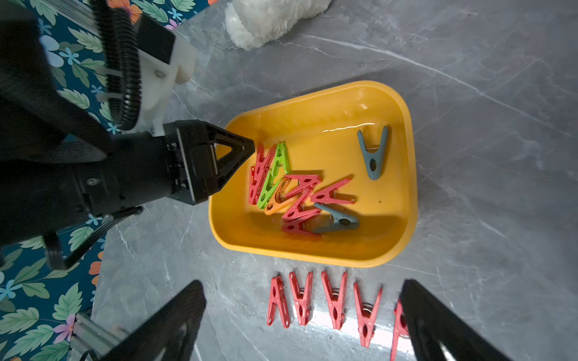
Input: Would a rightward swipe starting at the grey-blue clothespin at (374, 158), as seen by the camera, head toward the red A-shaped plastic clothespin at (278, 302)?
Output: no
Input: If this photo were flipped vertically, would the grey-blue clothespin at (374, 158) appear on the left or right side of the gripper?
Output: right
